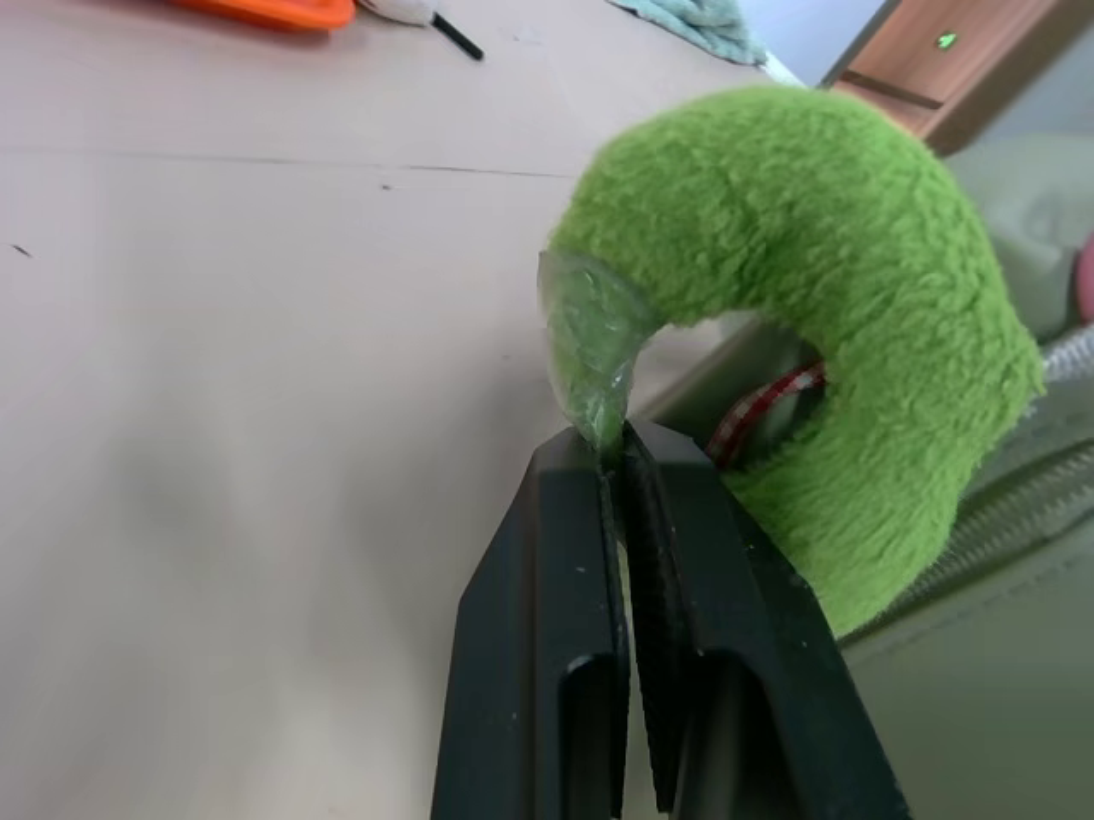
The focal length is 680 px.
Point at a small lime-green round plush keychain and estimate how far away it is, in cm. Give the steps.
Pixel: (821, 306)
Edges: (591, 164), (976, 465)
Size in pixels = sqrt((976 - 591)^2 + (465 - 164)^2) = 489 px
Actual size ≈ 5.8 cm
Depth = focal length * actual size / size in pixels = 680 * 5.8 / 489 = 8.1 cm
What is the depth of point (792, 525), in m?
0.084
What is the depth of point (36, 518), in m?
0.129
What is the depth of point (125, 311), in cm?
16.8
